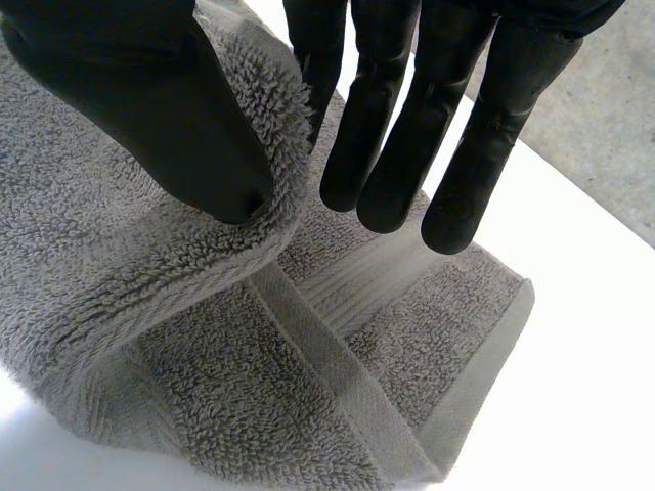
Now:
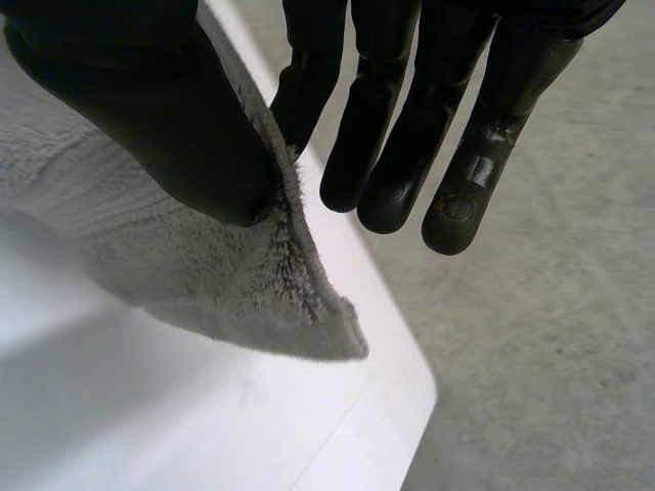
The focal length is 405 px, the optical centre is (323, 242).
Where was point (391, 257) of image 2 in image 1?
[600, 170]
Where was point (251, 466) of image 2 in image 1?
[637, 441]
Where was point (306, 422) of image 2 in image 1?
[648, 373]
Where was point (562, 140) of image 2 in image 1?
out of view
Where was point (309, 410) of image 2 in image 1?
[641, 357]
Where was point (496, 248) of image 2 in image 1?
out of view
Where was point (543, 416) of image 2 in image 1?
out of view
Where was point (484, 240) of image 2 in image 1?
out of view
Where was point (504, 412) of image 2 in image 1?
out of view
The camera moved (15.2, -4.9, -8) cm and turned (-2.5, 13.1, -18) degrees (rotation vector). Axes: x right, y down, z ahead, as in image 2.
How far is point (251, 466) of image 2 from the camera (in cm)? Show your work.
Match in image 1: (637, 441)
Lens distortion: small
Without the rotation = (637, 441) rotated by (2.5, -13.1, 18) degrees = (445, 460)
Shift in x = 445 − 251 = 194 px
Pixels from centre = 445 − 323 = 122 px
Depth = (focal length × move right − pixels from centre × move ahead) ÷ shift = (405 × 15.2 − 122 × (-8)) ÷ 194 = (6156 − (-976)) ÷ 194 = 7132 ÷ 194 = 36.8 cm
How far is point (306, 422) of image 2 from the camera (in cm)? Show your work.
Match in image 1: (648, 373)
Lens distortion: small
Without the rotation = (648, 373) rotated by (2.5, -13.1, 18) degrees = (472, 407)
Shift in x = 472 − 306 = 166 px
Pixels from centre = 472 − 323 = 149 px
Depth = (focal length × move right − pixels from centre × move ahead) ÷ shift = (405 × 15.2 − 149 × (-8)) ÷ 166 = (6156 − (-1192)) ÷ 166 = 7348 ÷ 166 = 44.3 cm
